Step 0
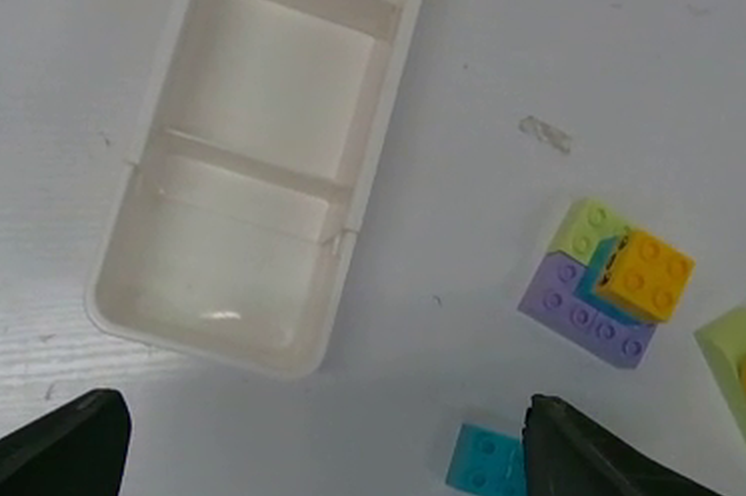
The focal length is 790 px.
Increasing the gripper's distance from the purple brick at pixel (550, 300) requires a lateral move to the left.
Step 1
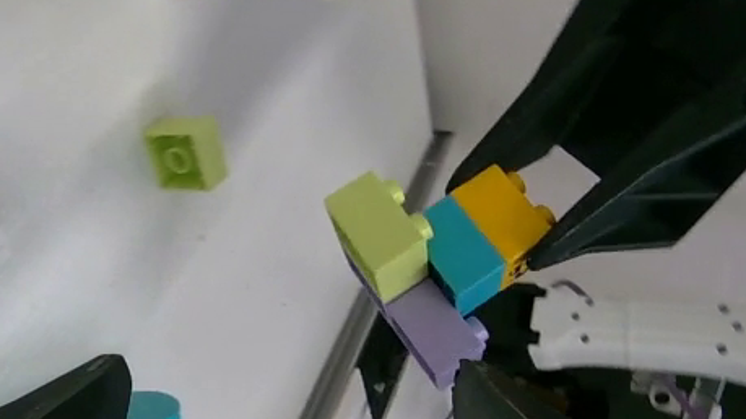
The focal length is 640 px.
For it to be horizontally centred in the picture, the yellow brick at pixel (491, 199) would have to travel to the left.
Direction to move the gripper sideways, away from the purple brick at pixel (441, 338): left.
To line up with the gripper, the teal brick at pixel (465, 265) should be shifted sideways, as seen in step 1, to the left.
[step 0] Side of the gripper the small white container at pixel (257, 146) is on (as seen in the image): left
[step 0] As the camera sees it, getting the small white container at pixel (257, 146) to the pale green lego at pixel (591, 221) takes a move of 6.4 inches to the right, 1.4 inches down and 0.3 inches forward.
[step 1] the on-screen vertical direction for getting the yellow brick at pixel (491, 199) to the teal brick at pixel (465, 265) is down
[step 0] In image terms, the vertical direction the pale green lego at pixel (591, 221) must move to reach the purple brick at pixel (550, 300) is down.
